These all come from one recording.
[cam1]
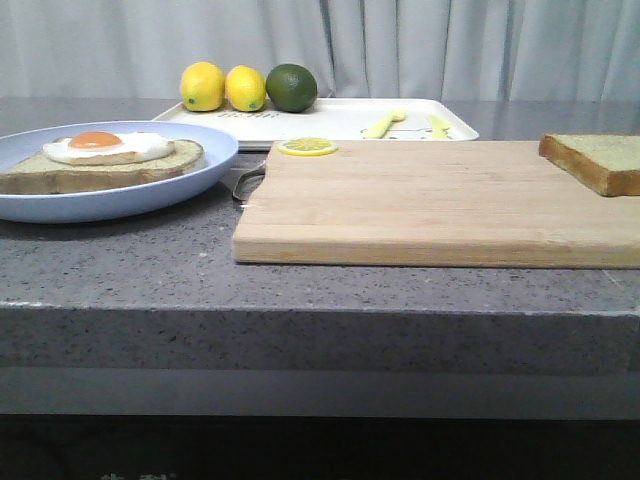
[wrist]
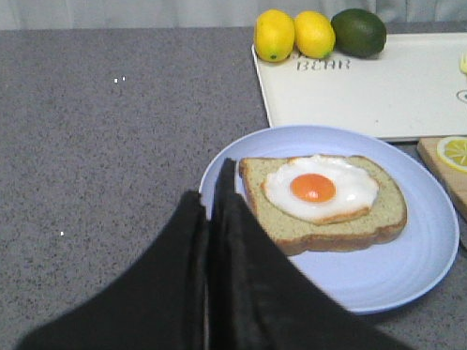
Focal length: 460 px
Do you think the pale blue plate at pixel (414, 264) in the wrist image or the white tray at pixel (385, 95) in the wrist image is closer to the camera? The pale blue plate
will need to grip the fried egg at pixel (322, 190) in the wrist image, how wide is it 10.4 cm
